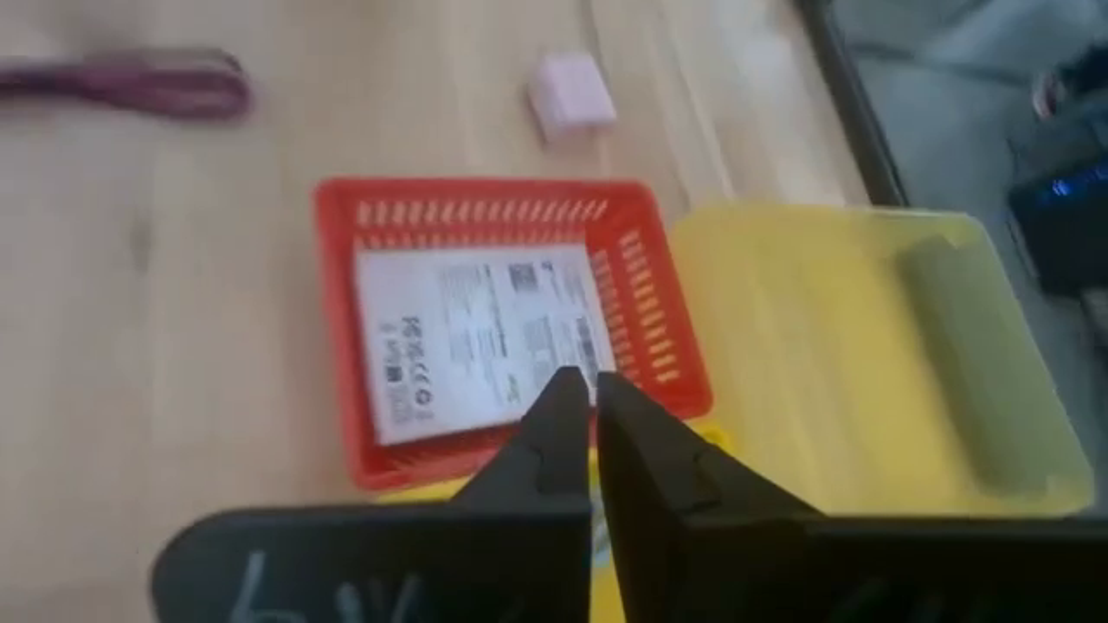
After rotating the image 180 degrees, would the white printed packet seen at <476, 338> be shown lower than the pink cube seen at <572, 90>?
A) no
B) yes
A
If you cropped rows off the bottom of the photo one at a time, which of the pink cube seen at <572, 90> or the white printed packet seen at <476, 338> would disappear first?
A) the pink cube
B) the white printed packet
B
